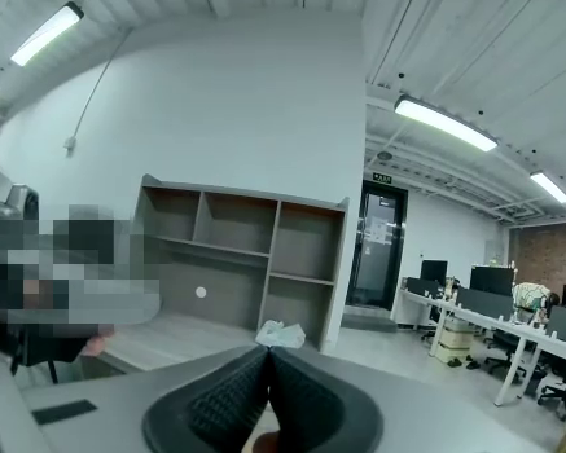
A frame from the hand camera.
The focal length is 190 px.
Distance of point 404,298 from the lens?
Maybe 3.03 meters.
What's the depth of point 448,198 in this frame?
3.29 meters or so.
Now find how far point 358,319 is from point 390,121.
Approximately 2.94 meters.
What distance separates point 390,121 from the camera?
It's about 2.17 meters away.
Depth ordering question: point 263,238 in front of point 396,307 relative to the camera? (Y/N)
Y
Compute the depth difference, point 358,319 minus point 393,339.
Around 0.45 meters, I think.
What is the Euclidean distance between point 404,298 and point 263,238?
~3.40 meters
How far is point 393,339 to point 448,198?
It comes to 2.94 meters.
